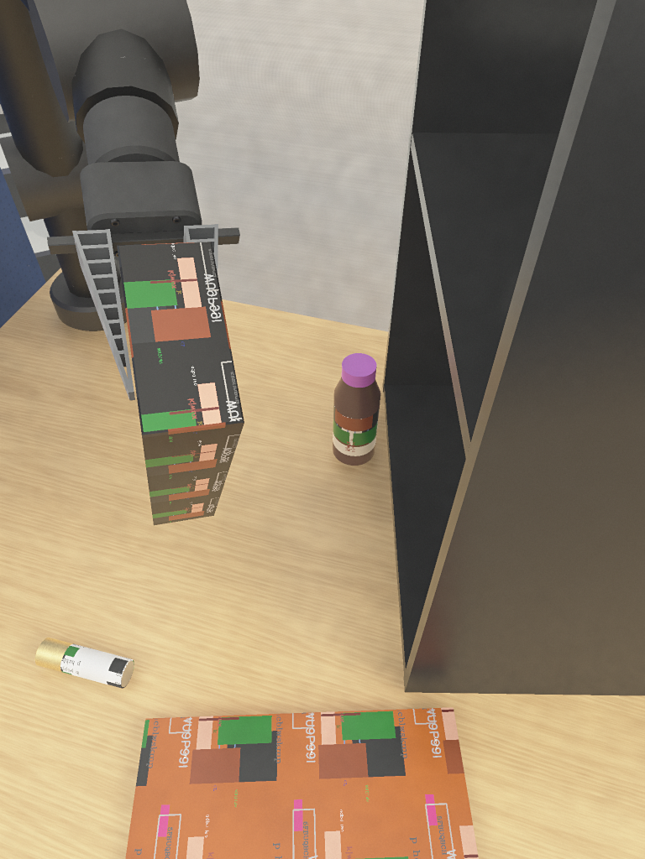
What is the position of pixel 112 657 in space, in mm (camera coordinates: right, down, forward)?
(-157, 170, 464)

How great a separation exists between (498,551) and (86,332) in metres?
0.592

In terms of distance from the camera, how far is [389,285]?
1080 millimetres

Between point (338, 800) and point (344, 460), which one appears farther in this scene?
point (344, 460)

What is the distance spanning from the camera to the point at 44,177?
605 millimetres

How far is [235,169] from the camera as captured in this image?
1.003 meters

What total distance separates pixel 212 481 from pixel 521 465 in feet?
0.510

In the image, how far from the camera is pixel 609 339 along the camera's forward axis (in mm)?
205

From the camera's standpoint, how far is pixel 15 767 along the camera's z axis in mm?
431

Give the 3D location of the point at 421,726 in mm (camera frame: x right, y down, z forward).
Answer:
(69, 209, 435)

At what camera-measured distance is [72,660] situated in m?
0.460

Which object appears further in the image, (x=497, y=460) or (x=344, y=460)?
(x=344, y=460)

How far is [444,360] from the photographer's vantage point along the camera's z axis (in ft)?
2.094

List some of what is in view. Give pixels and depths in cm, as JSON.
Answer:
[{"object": "battery", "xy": [85, 662], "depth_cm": 45.9}, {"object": "bottle", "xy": [356, 410], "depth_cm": 54.8}]

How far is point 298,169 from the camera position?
972mm

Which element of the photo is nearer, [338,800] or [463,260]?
[463,260]

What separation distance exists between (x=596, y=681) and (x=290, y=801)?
0.229 metres

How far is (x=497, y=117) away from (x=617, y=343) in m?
0.323
